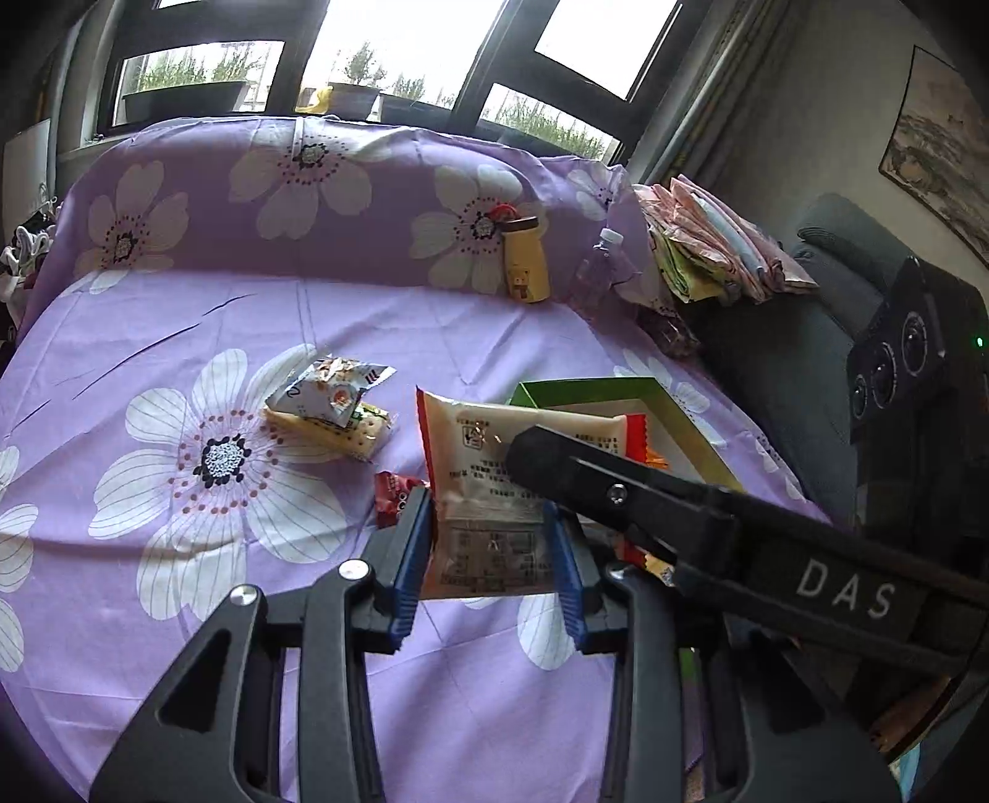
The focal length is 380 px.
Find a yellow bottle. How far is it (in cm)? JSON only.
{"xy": [526, 260], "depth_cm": 57.3}
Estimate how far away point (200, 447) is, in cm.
23.4
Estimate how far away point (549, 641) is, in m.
0.229
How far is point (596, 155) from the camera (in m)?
1.256
